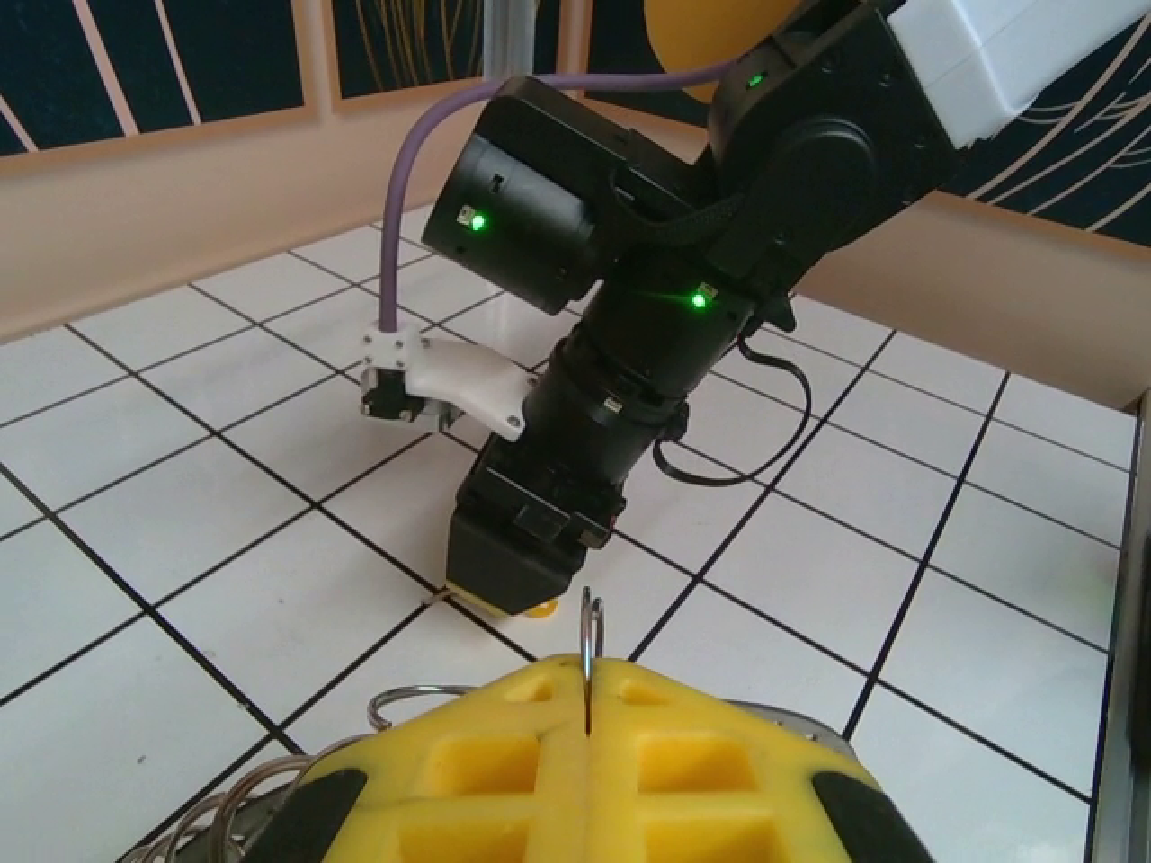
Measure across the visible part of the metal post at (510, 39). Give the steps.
Real size ≈ 5.6 cm
Edges: (485, 38), (533, 40)
Apparent size = sqrt((533 - 485)^2 + (40 - 38)^2) = 48 px
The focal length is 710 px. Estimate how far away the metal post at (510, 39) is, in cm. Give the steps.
Distance from the camera = focal length * real size / apparent size = 710 * 5.6 / 48 = 82.8 cm
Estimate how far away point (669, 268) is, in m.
0.24
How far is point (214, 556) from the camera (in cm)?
37.7
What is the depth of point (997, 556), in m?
0.43
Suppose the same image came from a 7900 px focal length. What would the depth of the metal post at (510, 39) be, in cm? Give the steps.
Distance from the camera = focal length * real size / apparent size = 7900 * 5.6 / 48 = 921.7 cm
